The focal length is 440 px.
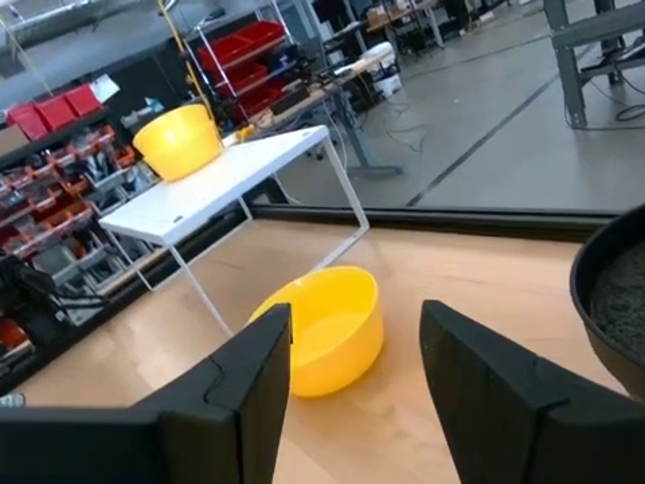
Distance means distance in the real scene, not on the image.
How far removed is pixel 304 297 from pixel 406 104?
14.859 ft

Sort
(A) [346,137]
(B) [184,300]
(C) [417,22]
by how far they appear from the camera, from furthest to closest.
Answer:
(C) [417,22], (A) [346,137], (B) [184,300]

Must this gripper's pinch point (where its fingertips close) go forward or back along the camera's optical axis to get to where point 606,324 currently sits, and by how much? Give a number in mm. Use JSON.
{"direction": "forward", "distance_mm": 60}

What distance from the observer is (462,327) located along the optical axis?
0.290 ft

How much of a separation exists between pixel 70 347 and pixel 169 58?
12.971ft

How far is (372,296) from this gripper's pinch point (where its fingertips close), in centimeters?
23.5

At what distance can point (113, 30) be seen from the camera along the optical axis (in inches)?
153.54

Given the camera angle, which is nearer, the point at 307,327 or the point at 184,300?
the point at 307,327

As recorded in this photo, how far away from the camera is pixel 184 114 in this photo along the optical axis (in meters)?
0.601

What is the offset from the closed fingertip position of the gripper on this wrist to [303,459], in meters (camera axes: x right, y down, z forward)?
(-0.020, 0.122, 0.171)

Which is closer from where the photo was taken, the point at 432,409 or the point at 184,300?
the point at 432,409

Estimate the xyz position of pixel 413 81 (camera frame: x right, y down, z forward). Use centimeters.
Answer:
(108.0, -191.9, 523.4)

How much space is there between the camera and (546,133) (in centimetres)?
269.2

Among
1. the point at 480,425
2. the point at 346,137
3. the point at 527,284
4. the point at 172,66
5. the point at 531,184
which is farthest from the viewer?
the point at 172,66

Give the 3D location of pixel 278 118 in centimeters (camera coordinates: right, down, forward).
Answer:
(-27.3, -76.0, 268.8)

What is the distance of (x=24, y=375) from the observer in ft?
1.966

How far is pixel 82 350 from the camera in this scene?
1.986ft

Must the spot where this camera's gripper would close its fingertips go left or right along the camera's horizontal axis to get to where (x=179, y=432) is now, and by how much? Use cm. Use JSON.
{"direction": "left", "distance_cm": 2.1}

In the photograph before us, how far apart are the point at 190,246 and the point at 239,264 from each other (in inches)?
6.30

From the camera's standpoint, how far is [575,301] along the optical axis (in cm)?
16.6

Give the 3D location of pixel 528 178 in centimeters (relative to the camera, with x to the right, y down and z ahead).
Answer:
(108.4, -33.5, 231.4)

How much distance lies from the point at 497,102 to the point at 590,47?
2.928ft

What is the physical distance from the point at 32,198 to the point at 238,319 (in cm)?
208.7

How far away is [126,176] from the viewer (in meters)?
2.213

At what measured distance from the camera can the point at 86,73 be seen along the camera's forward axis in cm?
385.3

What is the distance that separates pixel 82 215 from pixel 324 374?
7.371 feet

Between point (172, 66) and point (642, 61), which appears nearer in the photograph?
point (642, 61)
